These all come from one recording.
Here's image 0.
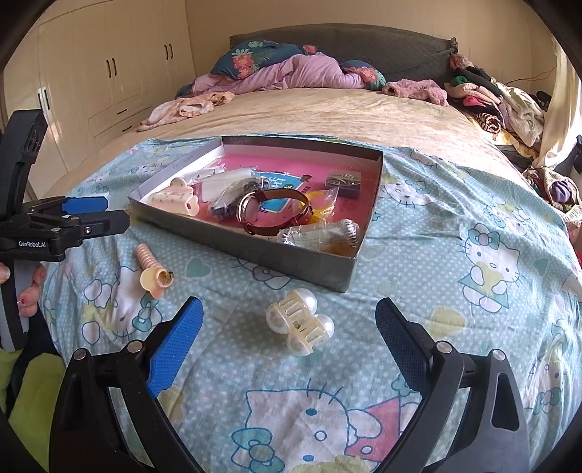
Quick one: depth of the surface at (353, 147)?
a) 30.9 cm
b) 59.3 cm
a
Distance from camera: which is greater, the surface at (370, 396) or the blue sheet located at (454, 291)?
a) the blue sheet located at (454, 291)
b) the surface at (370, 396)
a
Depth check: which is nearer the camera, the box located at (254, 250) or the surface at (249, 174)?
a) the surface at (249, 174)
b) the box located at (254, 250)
b
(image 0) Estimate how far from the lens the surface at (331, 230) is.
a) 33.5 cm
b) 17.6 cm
b
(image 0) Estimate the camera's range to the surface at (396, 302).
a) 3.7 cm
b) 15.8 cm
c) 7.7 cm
b
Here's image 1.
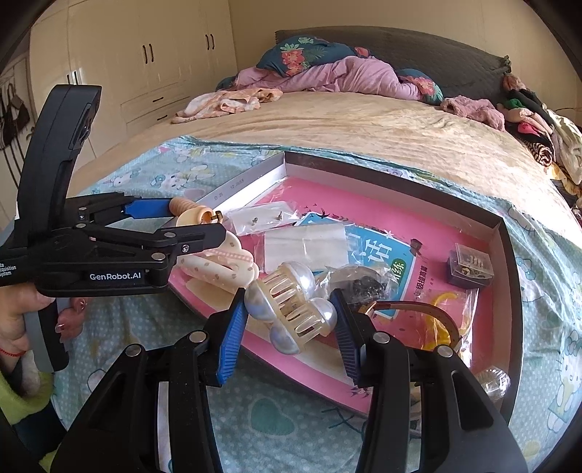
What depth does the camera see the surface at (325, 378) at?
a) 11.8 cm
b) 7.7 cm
a
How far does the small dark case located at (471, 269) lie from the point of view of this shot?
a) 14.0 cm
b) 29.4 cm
a
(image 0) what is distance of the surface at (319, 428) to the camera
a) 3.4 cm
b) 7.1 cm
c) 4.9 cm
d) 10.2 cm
d
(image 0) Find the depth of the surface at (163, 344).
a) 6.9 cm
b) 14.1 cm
a
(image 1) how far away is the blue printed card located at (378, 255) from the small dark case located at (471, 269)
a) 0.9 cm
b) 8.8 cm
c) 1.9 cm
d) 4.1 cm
b
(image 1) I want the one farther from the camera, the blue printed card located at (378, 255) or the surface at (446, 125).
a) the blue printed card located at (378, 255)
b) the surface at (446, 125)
b
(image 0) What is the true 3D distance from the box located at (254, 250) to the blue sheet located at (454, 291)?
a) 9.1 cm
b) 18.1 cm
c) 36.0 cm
b
